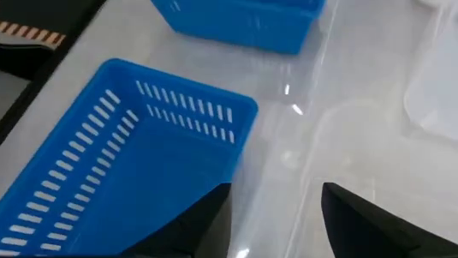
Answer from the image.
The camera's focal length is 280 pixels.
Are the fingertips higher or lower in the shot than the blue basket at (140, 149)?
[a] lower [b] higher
a
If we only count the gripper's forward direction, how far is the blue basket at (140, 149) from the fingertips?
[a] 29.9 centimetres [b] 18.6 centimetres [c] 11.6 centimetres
c
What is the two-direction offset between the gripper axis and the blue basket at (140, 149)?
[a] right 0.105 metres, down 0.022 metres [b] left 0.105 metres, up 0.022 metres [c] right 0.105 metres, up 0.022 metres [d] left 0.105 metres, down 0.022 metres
d
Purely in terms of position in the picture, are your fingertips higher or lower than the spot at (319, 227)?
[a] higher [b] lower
a
